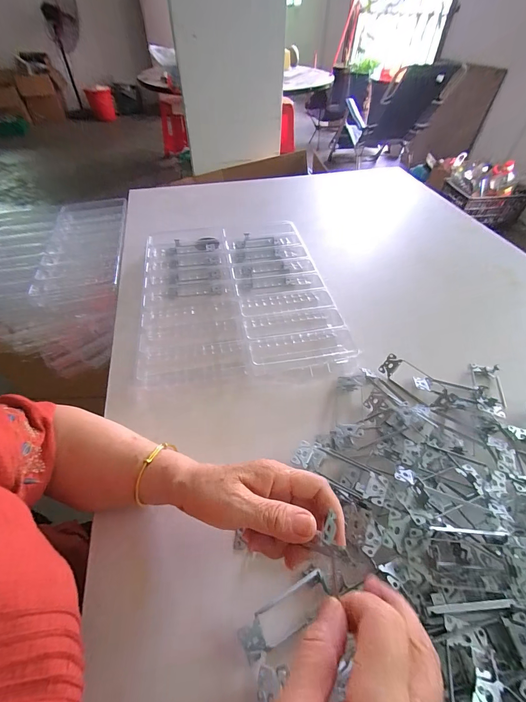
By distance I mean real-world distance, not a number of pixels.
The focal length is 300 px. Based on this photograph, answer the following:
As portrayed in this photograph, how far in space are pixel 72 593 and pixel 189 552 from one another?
0.408 ft

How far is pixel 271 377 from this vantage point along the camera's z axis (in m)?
0.463

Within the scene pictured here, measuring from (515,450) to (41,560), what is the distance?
0.481 meters

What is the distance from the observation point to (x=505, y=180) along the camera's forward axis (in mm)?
1718

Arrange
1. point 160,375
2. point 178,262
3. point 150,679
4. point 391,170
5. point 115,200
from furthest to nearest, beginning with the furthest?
point 391,170
point 115,200
point 178,262
point 160,375
point 150,679

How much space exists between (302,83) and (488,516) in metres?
2.511

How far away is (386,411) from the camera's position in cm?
40.4

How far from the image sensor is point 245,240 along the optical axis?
2.305 ft

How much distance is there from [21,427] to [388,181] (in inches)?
41.76

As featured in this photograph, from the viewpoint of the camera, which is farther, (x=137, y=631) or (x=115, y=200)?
(x=115, y=200)

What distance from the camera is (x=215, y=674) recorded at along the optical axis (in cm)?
26.3

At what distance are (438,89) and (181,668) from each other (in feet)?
8.311

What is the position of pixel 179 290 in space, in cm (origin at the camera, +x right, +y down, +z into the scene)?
(-16.6, -12.0, 59.3)

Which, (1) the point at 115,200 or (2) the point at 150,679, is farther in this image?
(1) the point at 115,200

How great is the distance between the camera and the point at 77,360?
75.4 cm

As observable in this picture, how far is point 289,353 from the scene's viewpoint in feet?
1.619

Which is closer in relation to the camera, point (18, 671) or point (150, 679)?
point (18, 671)

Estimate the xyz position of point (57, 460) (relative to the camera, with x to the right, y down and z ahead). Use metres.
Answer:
(-0.221, 0.117, 0.321)

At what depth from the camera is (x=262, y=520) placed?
0.231 meters

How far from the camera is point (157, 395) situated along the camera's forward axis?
438mm

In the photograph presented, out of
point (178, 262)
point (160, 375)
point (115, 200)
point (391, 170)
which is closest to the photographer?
point (160, 375)

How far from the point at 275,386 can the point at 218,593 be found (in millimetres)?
251

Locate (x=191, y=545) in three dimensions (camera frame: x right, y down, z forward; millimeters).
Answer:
(-78, 211, 328)
